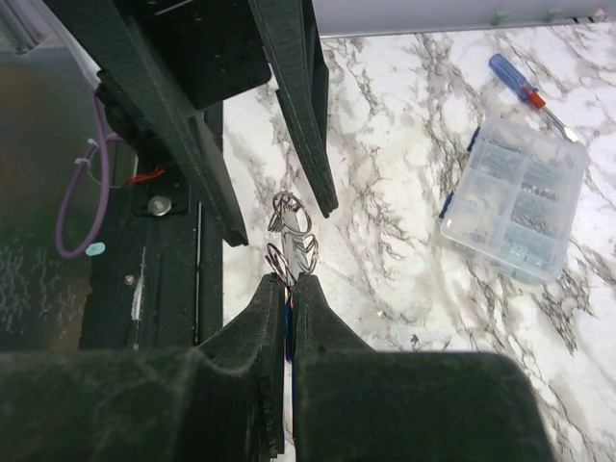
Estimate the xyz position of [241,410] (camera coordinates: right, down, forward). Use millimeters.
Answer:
(-9, 24, 50)

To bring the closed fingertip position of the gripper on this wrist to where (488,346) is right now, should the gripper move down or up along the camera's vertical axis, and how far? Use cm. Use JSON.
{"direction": "down", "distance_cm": 10.4}

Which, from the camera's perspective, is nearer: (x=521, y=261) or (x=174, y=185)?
(x=521, y=261)

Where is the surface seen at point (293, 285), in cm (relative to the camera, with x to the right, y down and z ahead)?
(-0.6, 1.7, 12.7)

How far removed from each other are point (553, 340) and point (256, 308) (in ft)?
1.406

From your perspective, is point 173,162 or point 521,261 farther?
point 173,162

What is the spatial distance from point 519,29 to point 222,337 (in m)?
0.796

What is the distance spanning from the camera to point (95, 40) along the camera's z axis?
0.387 ft

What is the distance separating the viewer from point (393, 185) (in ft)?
1.658

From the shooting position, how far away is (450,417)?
2.9 centimetres

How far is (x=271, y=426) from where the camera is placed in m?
0.067

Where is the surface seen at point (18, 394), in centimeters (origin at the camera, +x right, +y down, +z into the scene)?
(-2.4, 1.3, 3.1)

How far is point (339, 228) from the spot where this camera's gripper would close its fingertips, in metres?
0.329

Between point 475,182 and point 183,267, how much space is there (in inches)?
14.54

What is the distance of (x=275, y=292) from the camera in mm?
118

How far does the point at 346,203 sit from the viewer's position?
0.491 meters

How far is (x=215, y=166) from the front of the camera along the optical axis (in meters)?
0.145

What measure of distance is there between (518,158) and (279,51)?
1.477 feet

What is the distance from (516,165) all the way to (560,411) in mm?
284

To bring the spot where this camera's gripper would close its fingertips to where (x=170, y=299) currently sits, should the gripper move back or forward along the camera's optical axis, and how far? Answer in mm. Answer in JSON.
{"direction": "forward", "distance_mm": 283}

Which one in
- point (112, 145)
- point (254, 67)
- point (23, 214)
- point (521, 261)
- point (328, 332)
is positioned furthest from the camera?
point (112, 145)

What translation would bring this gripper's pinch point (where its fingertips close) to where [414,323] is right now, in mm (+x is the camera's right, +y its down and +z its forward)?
(121, 81, 270)

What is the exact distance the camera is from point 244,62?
16.9 centimetres

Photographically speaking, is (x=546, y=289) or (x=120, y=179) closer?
(x=546, y=289)

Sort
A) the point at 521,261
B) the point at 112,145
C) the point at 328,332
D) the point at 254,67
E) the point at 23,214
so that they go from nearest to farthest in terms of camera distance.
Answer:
the point at 328,332 < the point at 254,67 < the point at 521,261 < the point at 23,214 < the point at 112,145

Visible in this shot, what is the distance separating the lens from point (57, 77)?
23.42 inches

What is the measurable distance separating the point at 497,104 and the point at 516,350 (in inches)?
14.71
